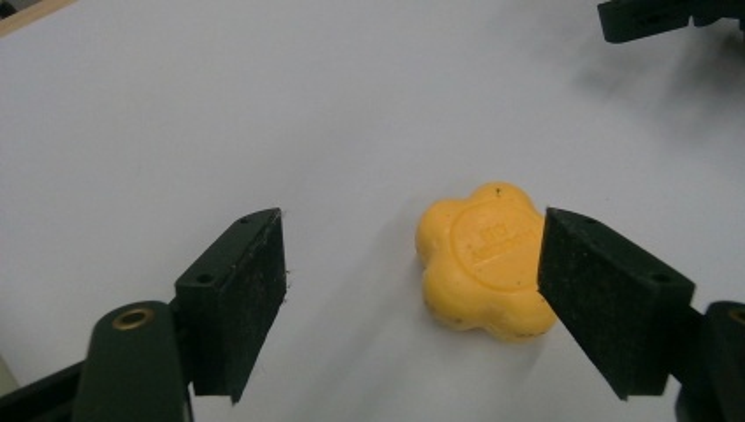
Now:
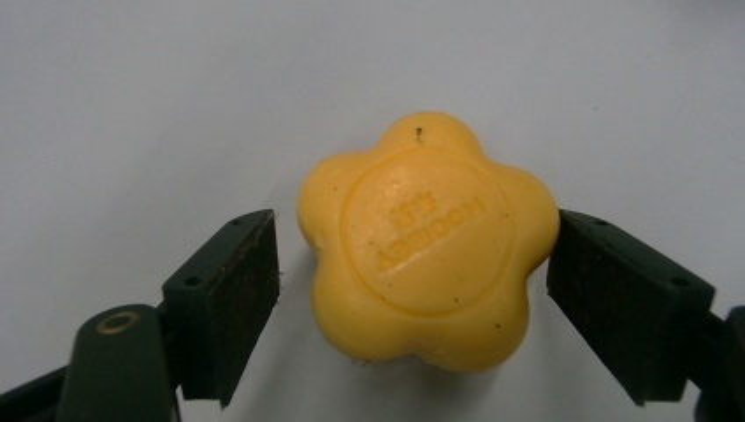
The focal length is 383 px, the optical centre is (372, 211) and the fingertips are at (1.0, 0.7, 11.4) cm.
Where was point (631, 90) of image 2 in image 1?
[632, 190]
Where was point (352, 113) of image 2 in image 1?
[442, 183]
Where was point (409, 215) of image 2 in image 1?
[491, 234]
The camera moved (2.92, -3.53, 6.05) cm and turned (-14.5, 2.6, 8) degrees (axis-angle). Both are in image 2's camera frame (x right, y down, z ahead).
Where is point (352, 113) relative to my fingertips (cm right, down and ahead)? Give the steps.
In image 1: (442, 183)
Lens distortion: small
Corrected for the turn = (442, 183) rotated by (14.5, -2.6, -8) degrees = (416, 73)
Disparity in x = 416 - 352 = 64 px
Pixels from centre = 416 - 372 = 44 px
Depth = (focal length × move right - pixels from centre × move ahead) / disparity = (383 × 2.92 - 44 × 6.05) / 64 = (1118.36 - 266.2) / 64 = 852.16 / 64 = 13.3 cm
Right of the camera = (x - centre x) × depth / focal length = (352 - 372) × 13.3 / 383 = -0.7 cm
Down from the camera = (y - centre y) × depth / focal length = (113 - 211) × 13.3 / 383 = -3.4 cm
From the fingertips = (right, down, depth) - fingertips = (-0.7, -3.4, 13.3) - (1.0, 0.7, 11.4) = (-1.7, -4.1, 1.9) cm
If I closed now, would that point be between the fingertips? no
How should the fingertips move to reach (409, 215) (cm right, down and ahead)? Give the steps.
In image 1: (491, 234)
Lens distortion: small
Corrected for the turn = (491, 234) rotated by (14.5, -2.6, -8) degrees = (470, 121)
Disparity in y = 121 - 215 = -94 px
Pixels from centre = 121 - 211 = -90 px
Depth = (focal length × move down - pixels from centre × move ahead) / disparity = (383 × (-3.53) - (-90) × 6.05) / (-94) = (-1351.99 - (-544.5)) / (-94) = -807.49 / (-94) = 8.6 cm
Right of the camera = (x - centre x) × depth / focal length = (409 - 372) × 8.6 / 383 = 0.8 cm
Down from the camera = (y - centre y) × depth / focal length = (215 - 211) × 8.6 / 383 = 0.1 cm
From the fingertips = (right, down, depth) - fingertips = (0.8, 0.1, 8.6) - (1.0, 0.7, 11.4) = (-0.2, -0.6, -2.8) cm
If I closed now, would that point be between the fingertips? maybe
